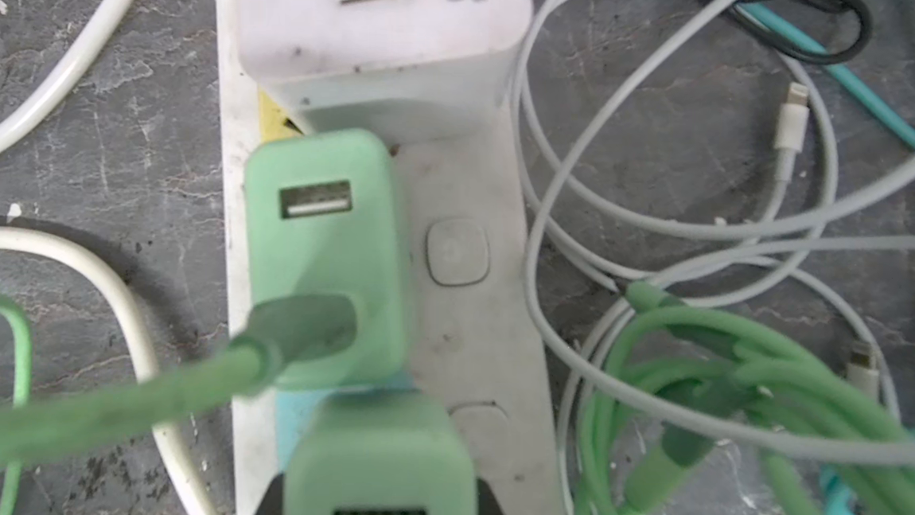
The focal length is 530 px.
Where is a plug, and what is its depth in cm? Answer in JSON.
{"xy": [320, 185], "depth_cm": 8.8}
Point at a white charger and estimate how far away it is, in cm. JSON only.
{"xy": [399, 65], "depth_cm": 8.5}
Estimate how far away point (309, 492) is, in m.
0.070
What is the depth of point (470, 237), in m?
0.126
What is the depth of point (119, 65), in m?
0.181
